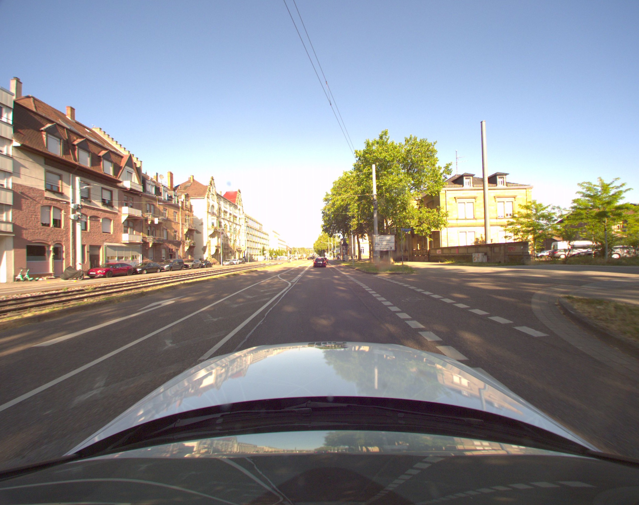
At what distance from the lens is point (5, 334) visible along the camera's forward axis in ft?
15.6

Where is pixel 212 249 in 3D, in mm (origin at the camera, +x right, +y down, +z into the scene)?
(-26829, -439, 57289)

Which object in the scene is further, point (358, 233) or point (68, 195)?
point (358, 233)

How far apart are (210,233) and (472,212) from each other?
52.5 meters

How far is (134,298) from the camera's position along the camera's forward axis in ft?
28.1

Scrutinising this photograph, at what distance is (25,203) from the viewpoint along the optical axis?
2139cm

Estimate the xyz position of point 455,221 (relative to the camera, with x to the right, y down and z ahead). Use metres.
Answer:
(17.10, -3.86, 31.14)

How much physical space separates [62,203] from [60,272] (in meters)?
8.08

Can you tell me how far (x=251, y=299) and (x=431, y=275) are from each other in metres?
10.5

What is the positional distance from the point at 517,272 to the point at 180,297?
1572 centimetres

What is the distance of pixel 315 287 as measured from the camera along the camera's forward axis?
10.7 meters

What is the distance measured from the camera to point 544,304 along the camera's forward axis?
5.88m

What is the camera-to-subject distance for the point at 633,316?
425 cm

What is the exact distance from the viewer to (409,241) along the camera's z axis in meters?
37.2

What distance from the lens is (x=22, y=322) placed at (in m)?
5.35

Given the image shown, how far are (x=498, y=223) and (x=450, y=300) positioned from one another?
31.1 meters

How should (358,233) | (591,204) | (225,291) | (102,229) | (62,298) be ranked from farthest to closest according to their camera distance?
(358,233) > (102,229) > (591,204) > (62,298) > (225,291)

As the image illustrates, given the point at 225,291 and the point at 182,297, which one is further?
the point at 225,291

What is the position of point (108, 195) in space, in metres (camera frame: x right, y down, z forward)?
(-27.21, -6.91, 30.15)

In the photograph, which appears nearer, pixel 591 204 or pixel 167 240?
pixel 591 204

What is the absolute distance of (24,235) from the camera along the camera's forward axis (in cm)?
2123

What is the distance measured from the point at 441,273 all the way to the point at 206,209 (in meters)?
54.9

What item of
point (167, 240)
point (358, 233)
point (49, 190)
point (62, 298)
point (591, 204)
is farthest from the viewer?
point (358, 233)
